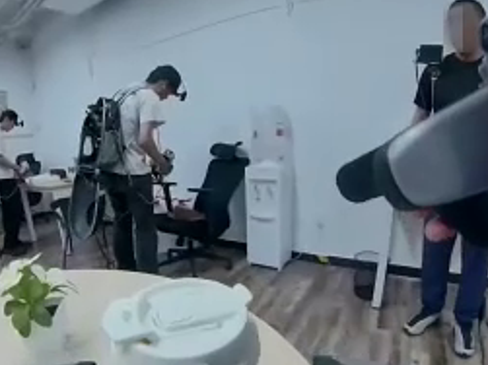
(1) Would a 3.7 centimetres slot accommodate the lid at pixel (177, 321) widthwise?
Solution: no
